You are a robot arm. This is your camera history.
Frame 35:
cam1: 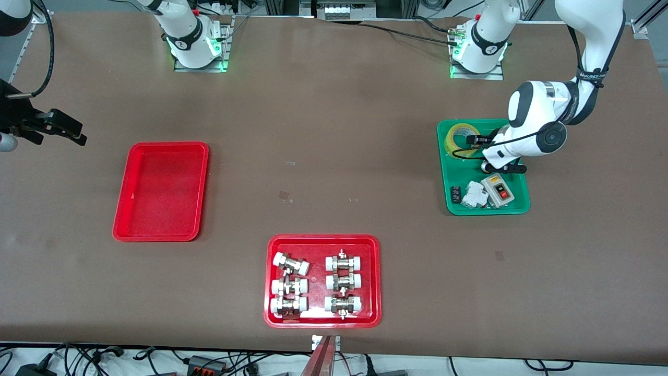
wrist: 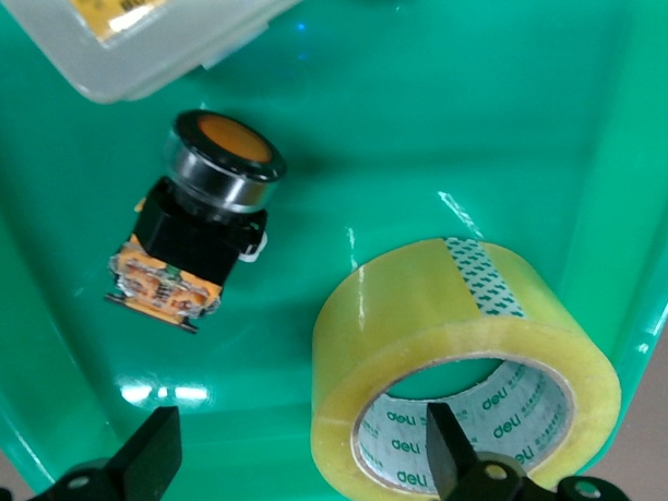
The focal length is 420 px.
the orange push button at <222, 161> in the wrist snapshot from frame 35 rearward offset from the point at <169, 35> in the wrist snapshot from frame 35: 1.2 in
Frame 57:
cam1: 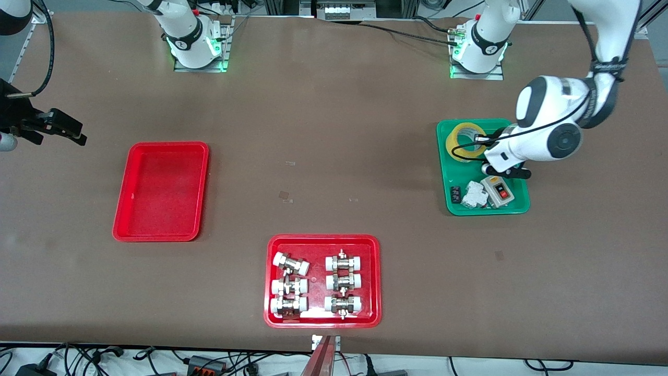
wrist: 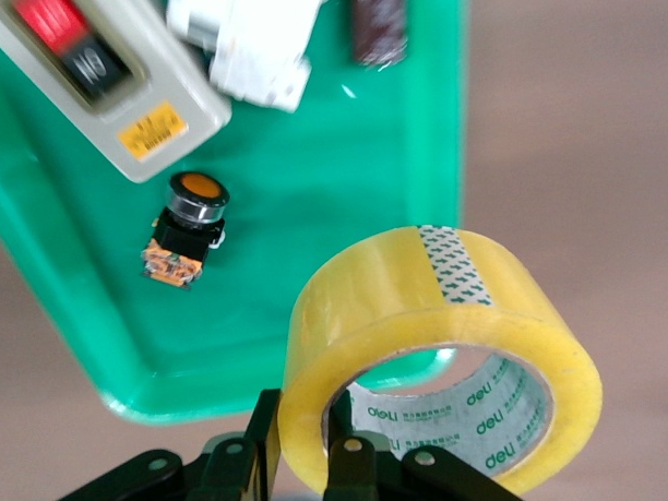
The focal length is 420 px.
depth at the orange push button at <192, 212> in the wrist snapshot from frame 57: 9.3 in
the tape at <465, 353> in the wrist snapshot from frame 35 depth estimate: 5.2 in
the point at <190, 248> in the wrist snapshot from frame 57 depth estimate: 9.9 in
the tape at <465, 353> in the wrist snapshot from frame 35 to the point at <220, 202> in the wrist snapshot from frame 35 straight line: 3.5 in
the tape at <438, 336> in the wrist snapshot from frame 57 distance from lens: 4.9 in
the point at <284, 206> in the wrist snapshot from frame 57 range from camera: 10.8 in
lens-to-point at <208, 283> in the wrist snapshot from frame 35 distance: 5.4 in
